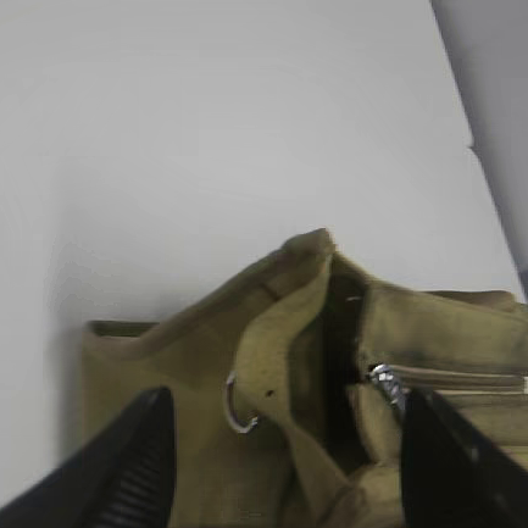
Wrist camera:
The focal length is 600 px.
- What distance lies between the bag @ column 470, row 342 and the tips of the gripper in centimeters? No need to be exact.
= 23
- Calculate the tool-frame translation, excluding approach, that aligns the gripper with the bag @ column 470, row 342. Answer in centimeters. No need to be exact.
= right 10, then down 8
